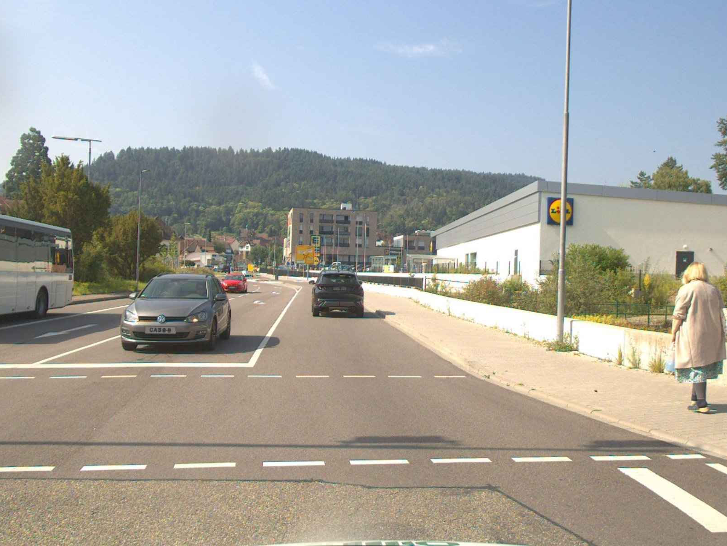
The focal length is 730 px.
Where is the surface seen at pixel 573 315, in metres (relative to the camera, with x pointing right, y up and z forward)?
(4.73, -0.92, 16.54)

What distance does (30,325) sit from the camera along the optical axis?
68.8ft

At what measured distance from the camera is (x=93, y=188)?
46.0 m

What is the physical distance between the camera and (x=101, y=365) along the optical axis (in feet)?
39.1

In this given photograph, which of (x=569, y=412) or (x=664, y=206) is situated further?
(x=664, y=206)

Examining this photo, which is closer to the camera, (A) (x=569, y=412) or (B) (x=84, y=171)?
(A) (x=569, y=412)

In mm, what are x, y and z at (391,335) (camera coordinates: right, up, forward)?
(707, -1501, 18584)

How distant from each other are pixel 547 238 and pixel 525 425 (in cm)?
4997

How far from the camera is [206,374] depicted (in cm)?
1103

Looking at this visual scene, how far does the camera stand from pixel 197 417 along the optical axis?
25.6ft

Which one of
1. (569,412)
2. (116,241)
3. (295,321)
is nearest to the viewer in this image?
(569,412)

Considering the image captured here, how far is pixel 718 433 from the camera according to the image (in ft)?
23.5

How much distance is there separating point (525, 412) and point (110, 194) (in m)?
41.5

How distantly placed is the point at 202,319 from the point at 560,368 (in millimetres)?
6759

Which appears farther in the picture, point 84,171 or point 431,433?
point 84,171

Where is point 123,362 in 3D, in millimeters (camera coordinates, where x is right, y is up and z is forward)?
(-4032, -1432, 12343)

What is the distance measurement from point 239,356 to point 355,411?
5.66 meters

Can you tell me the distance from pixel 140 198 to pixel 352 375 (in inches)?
1694

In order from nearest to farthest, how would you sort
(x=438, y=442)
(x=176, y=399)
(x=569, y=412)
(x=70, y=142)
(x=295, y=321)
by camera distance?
(x=438, y=442)
(x=569, y=412)
(x=176, y=399)
(x=295, y=321)
(x=70, y=142)

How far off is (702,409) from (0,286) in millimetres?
18275

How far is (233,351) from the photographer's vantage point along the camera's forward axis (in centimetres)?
1414

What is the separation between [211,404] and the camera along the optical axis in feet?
27.9

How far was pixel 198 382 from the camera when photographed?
1021 centimetres
